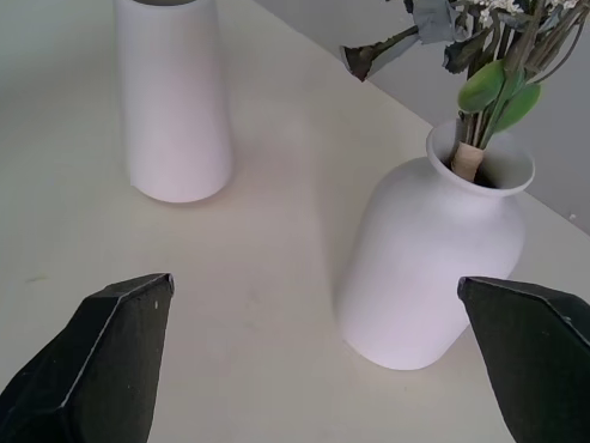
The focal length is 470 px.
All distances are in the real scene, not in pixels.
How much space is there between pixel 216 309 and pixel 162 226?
7.8 centimetres

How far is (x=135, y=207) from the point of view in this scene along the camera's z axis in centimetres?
34.6

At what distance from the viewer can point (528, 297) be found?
0.080 meters

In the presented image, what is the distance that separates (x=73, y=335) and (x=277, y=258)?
0.271 meters

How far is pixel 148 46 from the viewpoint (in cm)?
26.4

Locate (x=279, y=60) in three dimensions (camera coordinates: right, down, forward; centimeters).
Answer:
(-1.6, -16.8, 50.3)

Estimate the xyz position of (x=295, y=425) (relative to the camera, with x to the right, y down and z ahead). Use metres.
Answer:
(0.000, 0.114, 0.260)

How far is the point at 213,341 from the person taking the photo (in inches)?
11.30

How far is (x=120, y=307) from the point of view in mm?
73

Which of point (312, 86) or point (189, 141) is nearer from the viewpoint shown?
point (189, 141)

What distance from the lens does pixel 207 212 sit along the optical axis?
35.4cm

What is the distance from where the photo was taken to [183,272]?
31.7 cm

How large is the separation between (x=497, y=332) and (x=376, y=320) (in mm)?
179

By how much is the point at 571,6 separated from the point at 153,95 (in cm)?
21.5

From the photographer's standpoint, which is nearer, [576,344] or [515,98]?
[576,344]

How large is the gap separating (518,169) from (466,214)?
0.105 ft

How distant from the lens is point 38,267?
0.990 ft

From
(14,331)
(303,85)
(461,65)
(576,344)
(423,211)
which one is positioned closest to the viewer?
(576,344)

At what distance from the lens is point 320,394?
27.4cm

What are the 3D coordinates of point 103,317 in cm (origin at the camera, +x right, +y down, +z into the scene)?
(-2.9, 1.5, 7.0)

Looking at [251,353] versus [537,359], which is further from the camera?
[251,353]

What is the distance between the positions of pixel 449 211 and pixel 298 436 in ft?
0.480

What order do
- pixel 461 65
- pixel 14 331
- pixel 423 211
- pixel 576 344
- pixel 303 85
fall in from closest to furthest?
pixel 576 344
pixel 461 65
pixel 423 211
pixel 14 331
pixel 303 85
